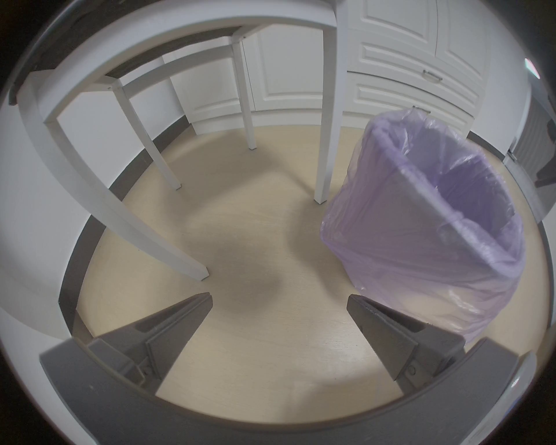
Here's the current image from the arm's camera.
Say the depth of pixel [349, 286]. Answer in cm. Roughly is fine. 26
Need depth of pixel [270, 156] from the camera. Answer in cm. Roughly is fine. 51
I want to know how far pixel [206, 184] is from the camera. Answer in cm. Roughly is fine. 47
Estimate how far from the lens pixel [412, 201] is. Answer in cm. Roughly is fine. 8
What's the z-distance of pixel [328, 111] from the camera (cm)? Roughly is fine. 19
Looking at this photo, is pixel [309, 175] or pixel [302, 97] farther from where the picture was taken? pixel [302, 97]
Calculate the distance from pixel [309, 175] to pixel [302, 97]. Answer in cm. Roughly is fine. 42
